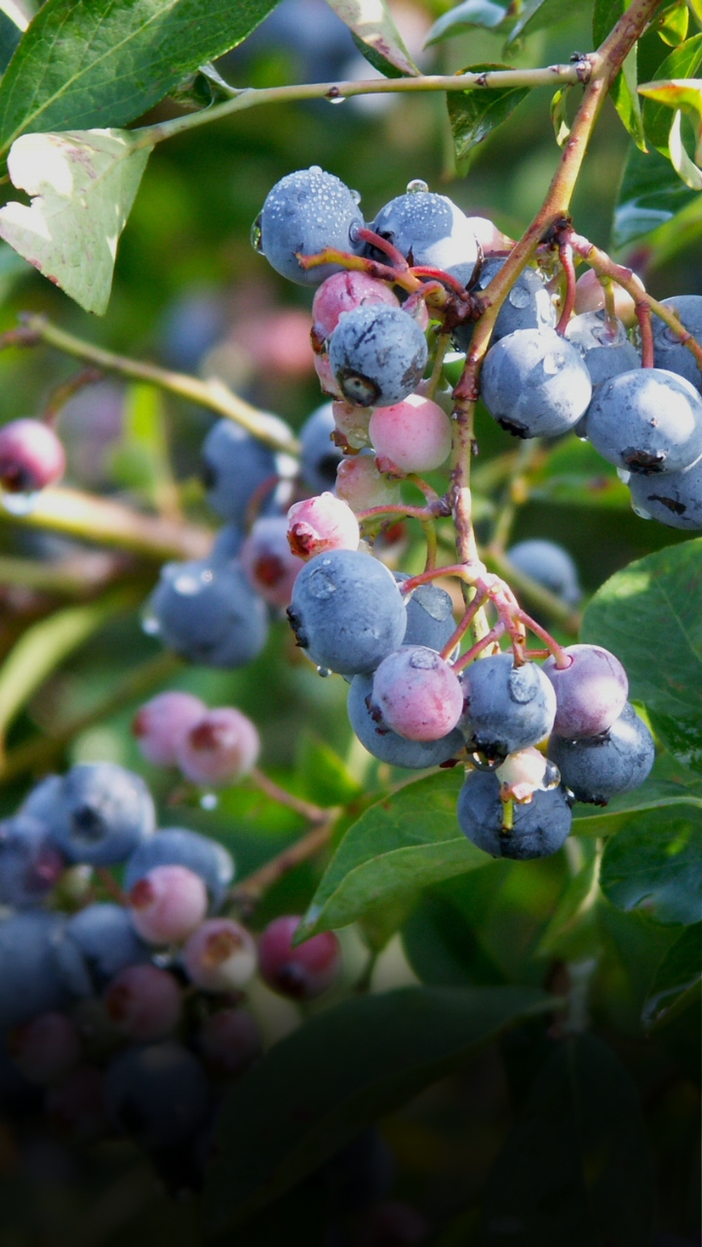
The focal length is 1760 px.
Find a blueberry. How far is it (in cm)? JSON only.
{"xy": [347, 611], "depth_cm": 17.9}
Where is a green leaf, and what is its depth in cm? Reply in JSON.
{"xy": [343, 1085], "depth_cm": 25.4}
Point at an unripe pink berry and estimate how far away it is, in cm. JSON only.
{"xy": [417, 694], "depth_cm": 17.6}
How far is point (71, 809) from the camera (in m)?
0.28
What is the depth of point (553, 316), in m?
0.20
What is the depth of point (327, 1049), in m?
0.26
